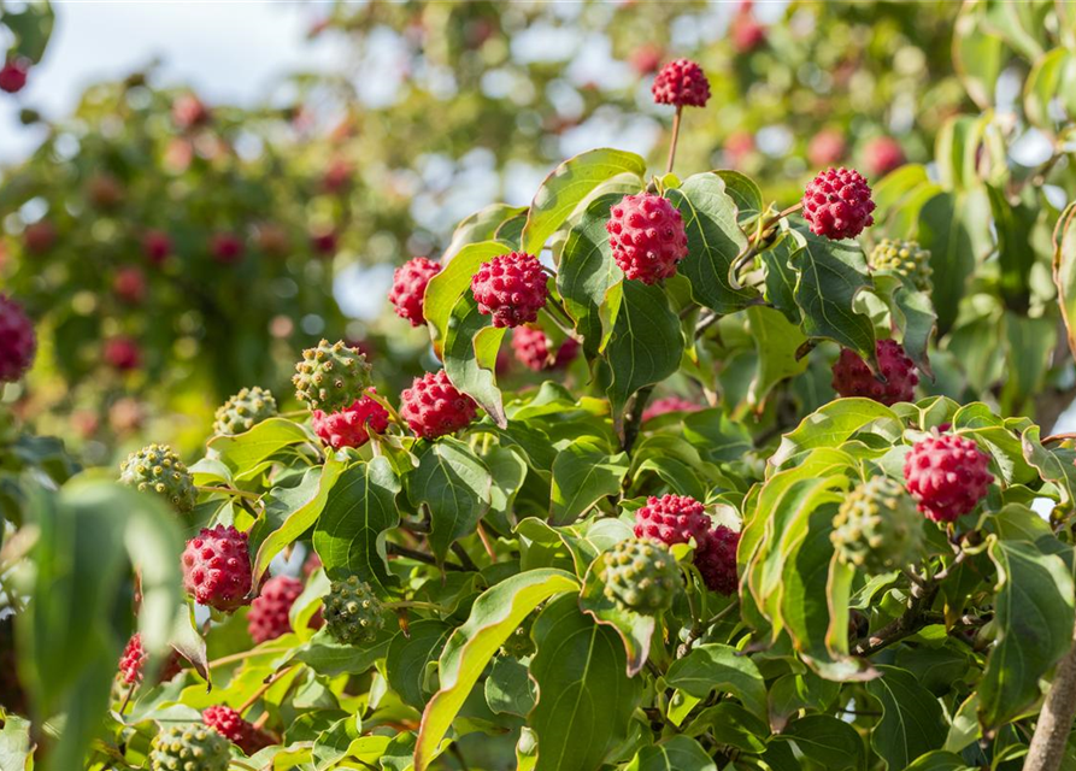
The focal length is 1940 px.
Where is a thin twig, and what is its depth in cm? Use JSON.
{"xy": [674, 139], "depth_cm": 56.9}
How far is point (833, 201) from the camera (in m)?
0.523
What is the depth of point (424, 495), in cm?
52.3
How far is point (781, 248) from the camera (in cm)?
53.6
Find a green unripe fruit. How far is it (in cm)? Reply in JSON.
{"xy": [877, 527], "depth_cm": 43.4}
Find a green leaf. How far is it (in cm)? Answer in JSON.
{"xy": [1024, 627], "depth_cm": 44.2}
